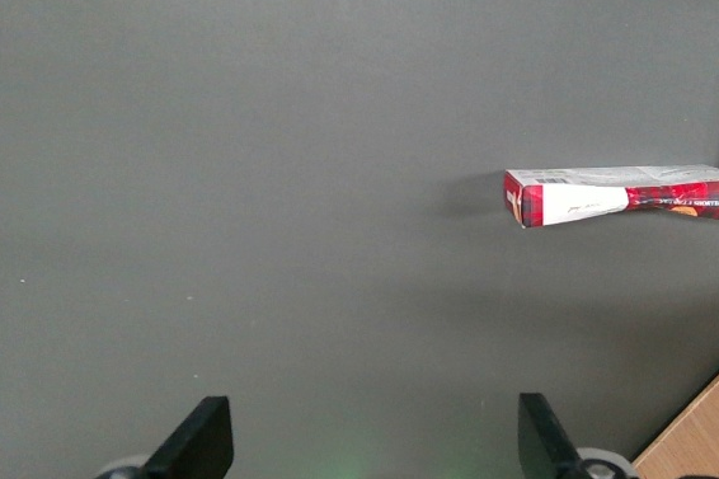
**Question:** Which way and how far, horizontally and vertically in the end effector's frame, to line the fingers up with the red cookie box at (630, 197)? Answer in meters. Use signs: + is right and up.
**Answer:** [0.209, 0.046]

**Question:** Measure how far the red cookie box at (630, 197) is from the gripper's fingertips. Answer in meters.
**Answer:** 0.350

